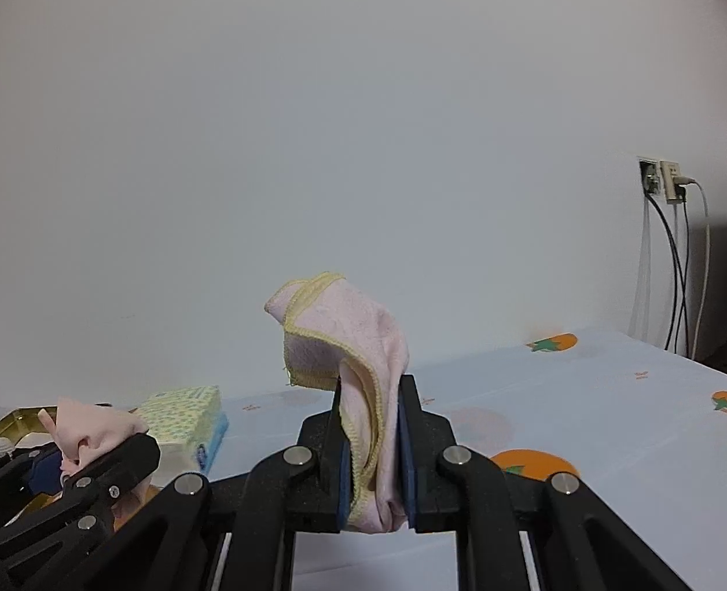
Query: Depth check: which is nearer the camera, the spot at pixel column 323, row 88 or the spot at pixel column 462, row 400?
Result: the spot at pixel column 462, row 400
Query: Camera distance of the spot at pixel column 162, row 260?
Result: 0.433 m
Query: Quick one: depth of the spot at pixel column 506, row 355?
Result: 0.467 m
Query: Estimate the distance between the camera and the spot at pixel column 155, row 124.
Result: 0.396 m
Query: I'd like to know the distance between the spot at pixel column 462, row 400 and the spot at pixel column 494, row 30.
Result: 0.566 m
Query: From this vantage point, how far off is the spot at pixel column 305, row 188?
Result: 0.447 m
